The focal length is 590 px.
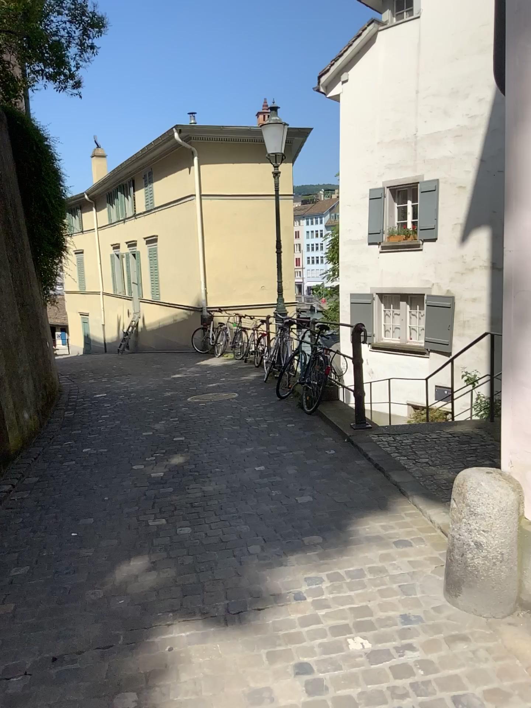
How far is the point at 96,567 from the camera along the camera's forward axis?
3.05 metres

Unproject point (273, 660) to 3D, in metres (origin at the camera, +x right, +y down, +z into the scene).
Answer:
(0.03, 1.13, 2.16)

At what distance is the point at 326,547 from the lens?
305 centimetres

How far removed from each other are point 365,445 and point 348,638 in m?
2.64

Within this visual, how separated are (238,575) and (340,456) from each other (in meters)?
1.99

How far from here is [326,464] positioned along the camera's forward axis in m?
4.48

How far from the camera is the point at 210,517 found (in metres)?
3.61

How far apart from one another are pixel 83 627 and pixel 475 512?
5.57ft

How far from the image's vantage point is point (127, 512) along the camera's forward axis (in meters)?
3.81

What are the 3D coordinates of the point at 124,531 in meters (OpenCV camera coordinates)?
(-0.84, 1.06, 3.49)

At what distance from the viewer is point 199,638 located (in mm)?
2346

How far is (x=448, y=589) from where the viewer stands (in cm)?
248

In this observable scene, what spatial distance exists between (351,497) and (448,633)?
4.85 ft

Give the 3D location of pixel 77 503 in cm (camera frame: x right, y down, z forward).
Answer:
(-130, 104, 405)

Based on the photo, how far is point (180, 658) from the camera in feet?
7.34

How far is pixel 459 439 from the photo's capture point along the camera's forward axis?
14.9ft
